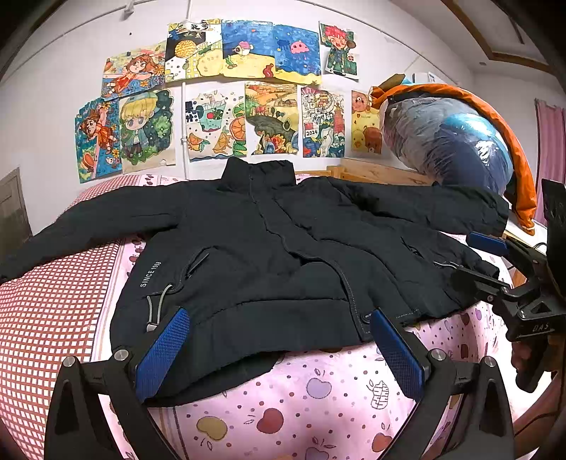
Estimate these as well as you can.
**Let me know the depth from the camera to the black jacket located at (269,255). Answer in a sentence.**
The camera is separated from the black jacket located at (269,255) by 28 cm.

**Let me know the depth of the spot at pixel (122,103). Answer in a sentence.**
The camera is separated from the spot at pixel (122,103) by 59 cm.

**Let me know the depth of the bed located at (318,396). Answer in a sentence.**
The camera is separated from the bed located at (318,396) by 13 cm.

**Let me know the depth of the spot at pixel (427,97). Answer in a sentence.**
The camera is separated from the spot at pixel (427,97) by 45 cm.

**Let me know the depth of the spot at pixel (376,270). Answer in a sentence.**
The camera is separated from the spot at pixel (376,270) by 20 cm.

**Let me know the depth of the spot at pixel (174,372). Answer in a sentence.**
The camera is separated from the spot at pixel (174,372) by 11 cm.

